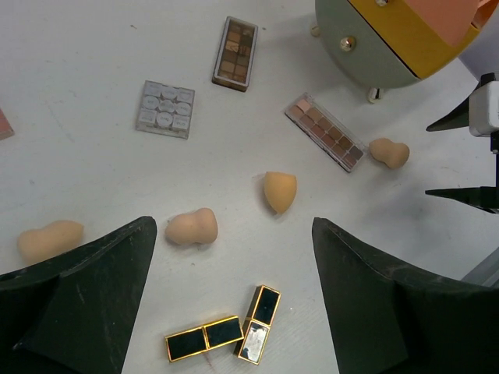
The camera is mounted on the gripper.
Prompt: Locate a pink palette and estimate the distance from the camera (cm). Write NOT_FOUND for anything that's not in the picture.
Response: 325,132, 45.0 cm

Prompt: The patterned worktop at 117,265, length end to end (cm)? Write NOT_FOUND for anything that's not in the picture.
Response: NOT_FOUND

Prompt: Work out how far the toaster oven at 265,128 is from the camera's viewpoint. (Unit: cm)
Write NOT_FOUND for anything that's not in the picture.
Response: NOT_FOUND

